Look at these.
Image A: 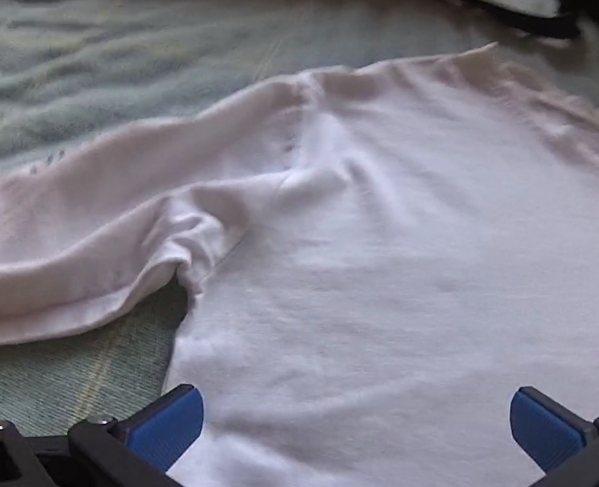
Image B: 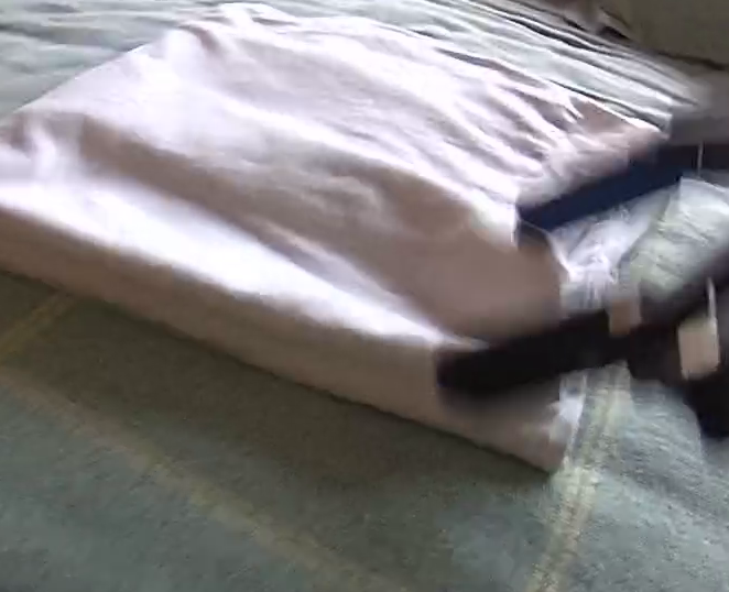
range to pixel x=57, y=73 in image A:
11.5 inches
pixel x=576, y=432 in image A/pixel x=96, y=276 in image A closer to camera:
pixel x=576, y=432 in image A
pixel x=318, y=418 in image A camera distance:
6.6 inches
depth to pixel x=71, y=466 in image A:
3.3 inches
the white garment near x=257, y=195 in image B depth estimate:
10.4 inches
